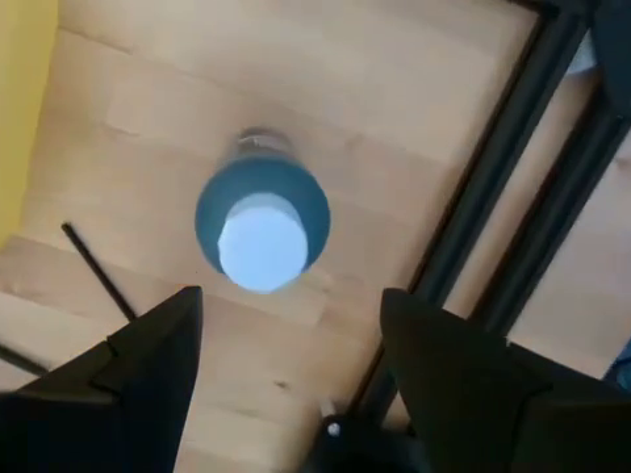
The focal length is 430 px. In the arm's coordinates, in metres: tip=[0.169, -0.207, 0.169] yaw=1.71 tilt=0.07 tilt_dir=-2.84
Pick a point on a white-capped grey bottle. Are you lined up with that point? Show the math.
White-capped grey bottle: pixel (262, 237)
Where the gripper would land: (292, 273)
Offset right in the image ~ -0.010 m
Offset up in the image ~ 0.011 m
Image right, in the arm's axes = (cos(yaw), sin(yaw)) = (cos(1.71), sin(1.71)) = (-0.139, 0.990)
Image up, in the arm's axes = (-sin(yaw), cos(yaw)) = (-0.990, -0.139)
Move = offset right * image right + offset up * image up = -0.010 * (-0.139, 0.990) + 0.011 * (-0.990, -0.139) = (-0.009, -0.011) m
New position = tip + move = (0.169, -0.207) + (-0.009, -0.011) = (0.160, -0.218) m
Length of the move = sqrt((-0.009)**2 + (-0.011)**2) = 0.014 m
Lined up (within 0.02 m)? 0.014 < 0.02, so yes
